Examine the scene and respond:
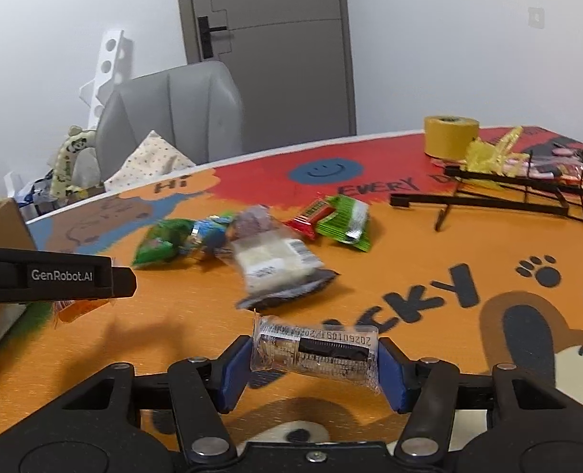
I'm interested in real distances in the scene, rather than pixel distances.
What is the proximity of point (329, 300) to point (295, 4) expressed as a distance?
185.4 cm

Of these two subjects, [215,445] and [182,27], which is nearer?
[215,445]

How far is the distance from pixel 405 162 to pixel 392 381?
0.40 metres

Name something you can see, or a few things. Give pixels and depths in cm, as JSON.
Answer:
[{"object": "black strip", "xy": [318, 350], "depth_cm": 13.0}]

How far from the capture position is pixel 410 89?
1.26 m

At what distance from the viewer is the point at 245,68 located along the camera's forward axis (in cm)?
172.8

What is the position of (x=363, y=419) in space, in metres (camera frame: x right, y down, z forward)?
(0.035, 0.091, 0.159)

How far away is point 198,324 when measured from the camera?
236 mm

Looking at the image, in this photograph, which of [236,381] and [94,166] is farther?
[94,166]

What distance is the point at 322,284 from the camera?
0.24 metres

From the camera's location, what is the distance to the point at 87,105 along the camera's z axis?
1.55 meters

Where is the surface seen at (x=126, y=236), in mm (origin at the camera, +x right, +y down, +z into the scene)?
(-184, -2, 369)

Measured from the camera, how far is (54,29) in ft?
4.47

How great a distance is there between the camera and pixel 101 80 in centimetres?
150.1

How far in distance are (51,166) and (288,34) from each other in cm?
150.5

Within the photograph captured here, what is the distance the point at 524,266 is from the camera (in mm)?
239

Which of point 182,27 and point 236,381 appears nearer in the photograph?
point 236,381

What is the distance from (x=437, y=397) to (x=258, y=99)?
1924mm
